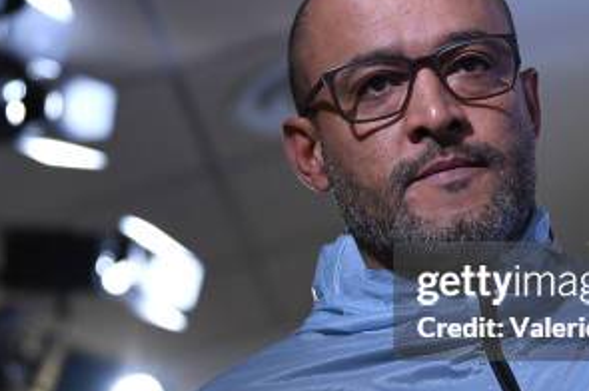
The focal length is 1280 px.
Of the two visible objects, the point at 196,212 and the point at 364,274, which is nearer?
the point at 364,274

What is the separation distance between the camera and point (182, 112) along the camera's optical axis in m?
4.12

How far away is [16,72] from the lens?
11.1ft

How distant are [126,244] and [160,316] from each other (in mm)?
294

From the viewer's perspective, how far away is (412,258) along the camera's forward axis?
2.85 ft

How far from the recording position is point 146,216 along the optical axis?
4698mm

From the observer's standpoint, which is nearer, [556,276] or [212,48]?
[556,276]

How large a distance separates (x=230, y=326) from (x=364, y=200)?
4.85 metres

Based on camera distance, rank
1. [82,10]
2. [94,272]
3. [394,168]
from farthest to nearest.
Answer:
[94,272] → [82,10] → [394,168]

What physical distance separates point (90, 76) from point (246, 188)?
2.92ft

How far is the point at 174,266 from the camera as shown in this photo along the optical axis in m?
4.54

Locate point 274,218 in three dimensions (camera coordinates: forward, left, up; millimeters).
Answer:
(4815, 75, -86)

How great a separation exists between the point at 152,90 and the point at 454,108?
10.5 feet

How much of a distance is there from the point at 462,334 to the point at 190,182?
3.68 m

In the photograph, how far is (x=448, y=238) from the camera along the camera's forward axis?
0.85 metres

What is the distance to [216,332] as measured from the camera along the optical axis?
5.73m

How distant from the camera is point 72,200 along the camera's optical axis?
455cm

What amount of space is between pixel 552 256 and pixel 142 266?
361 cm

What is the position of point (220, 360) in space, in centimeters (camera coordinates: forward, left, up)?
(581, 34, -75)

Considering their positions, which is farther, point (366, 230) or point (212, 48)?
point (212, 48)

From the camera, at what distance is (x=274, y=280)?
17.6ft

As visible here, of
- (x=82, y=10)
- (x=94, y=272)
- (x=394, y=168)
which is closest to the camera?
(x=394, y=168)

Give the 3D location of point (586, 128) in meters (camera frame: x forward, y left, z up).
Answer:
(4.21, -0.96, 0.22)
